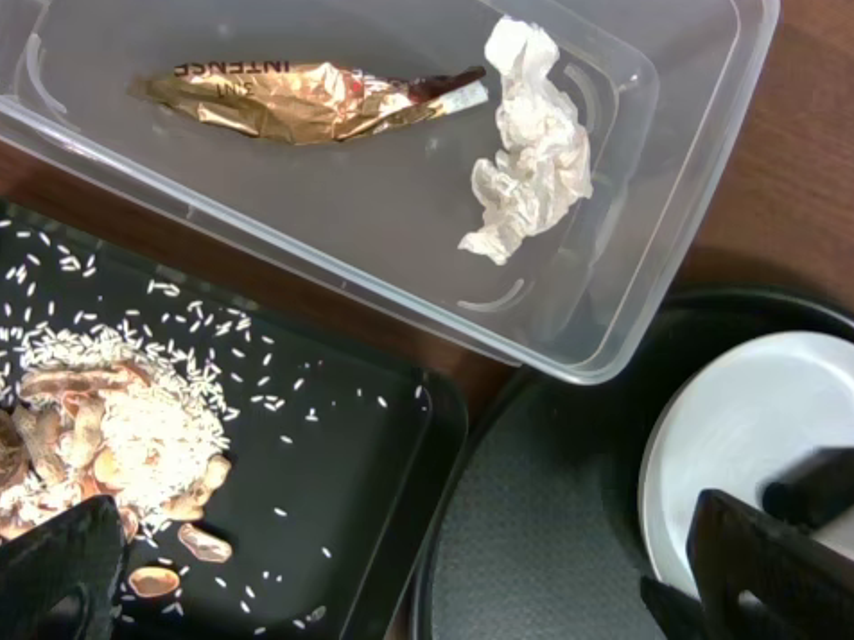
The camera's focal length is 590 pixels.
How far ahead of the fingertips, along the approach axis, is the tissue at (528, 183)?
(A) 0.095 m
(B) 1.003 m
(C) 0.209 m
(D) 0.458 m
C
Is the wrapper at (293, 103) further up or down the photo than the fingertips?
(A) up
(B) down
A
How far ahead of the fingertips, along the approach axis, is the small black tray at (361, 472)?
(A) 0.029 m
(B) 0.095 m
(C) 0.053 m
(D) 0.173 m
D
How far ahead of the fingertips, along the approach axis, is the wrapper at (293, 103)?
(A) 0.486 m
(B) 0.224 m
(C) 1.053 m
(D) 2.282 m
B
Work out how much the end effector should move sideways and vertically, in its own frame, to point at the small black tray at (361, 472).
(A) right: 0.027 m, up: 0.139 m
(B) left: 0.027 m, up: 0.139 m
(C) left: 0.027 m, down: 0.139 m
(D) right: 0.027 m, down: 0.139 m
C
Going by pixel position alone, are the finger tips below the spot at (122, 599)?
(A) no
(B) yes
A
